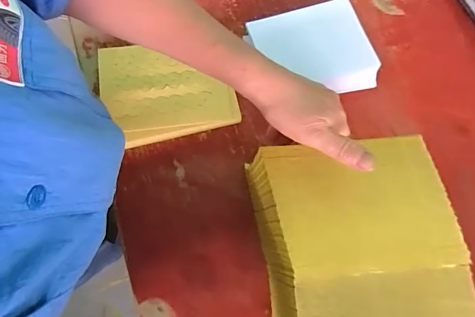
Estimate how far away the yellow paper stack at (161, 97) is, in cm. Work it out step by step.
Endpoints: (100, 98), (237, 98)
Real size ~ 18.1 cm
Apparent size = 237 - 100 = 137 px
Focal length ~ 370 px
Distance = focal length * real size / apparent size = 370 * 18.1 / 137 = 48.9 cm
